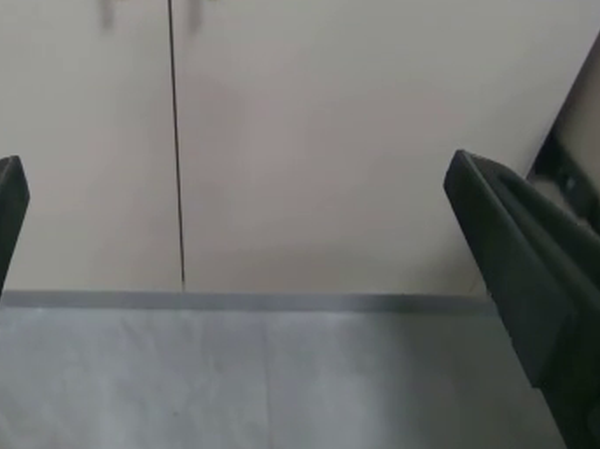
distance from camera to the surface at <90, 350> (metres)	0.866
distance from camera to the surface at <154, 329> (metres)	0.903
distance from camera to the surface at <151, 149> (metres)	0.627
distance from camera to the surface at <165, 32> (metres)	0.524
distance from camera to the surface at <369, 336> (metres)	0.952
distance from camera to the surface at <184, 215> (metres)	0.712
